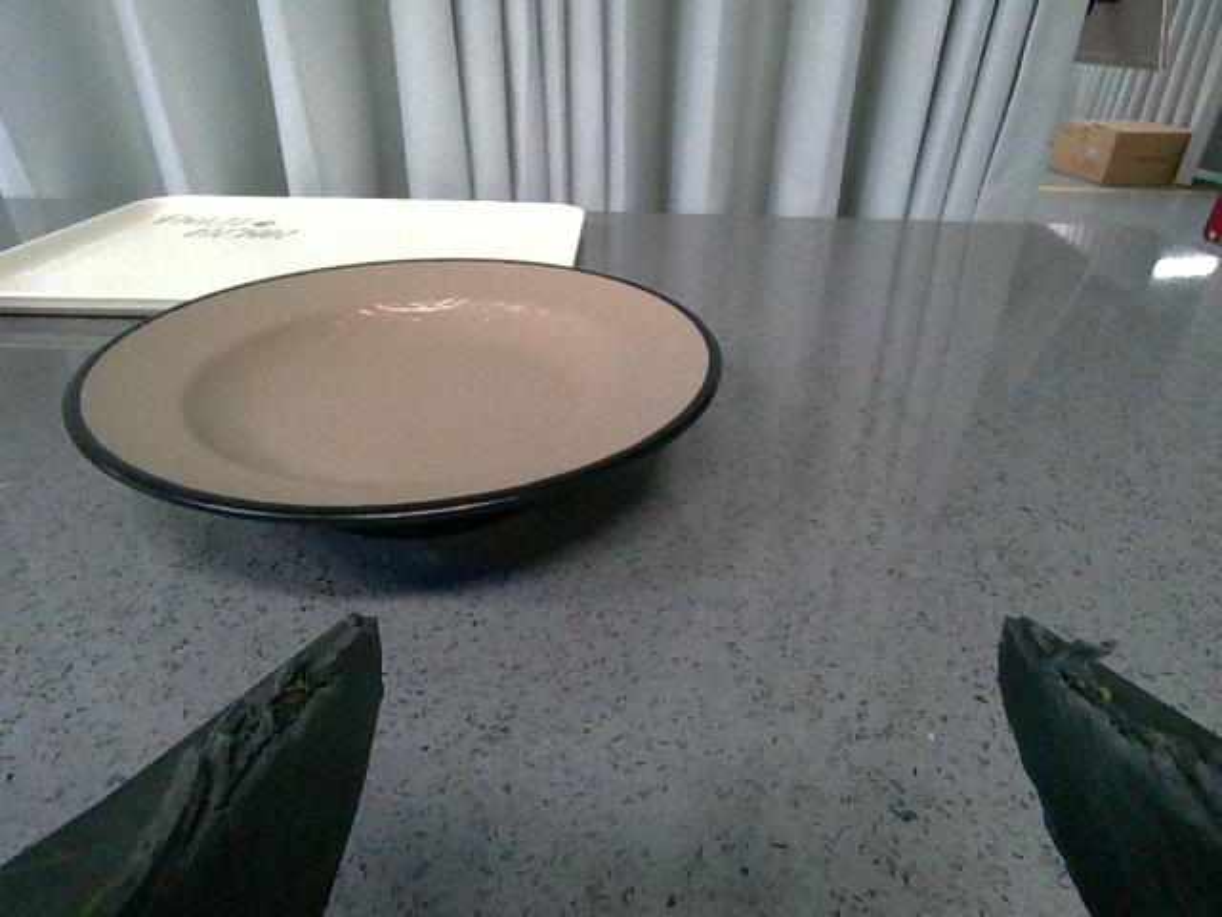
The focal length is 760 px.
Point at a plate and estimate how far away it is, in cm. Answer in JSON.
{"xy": [388, 392], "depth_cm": 31.6}
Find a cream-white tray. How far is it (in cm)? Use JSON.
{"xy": [159, 253], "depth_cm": 56.6}
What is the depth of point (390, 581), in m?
0.240
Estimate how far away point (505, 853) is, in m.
0.162
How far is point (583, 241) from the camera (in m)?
0.623
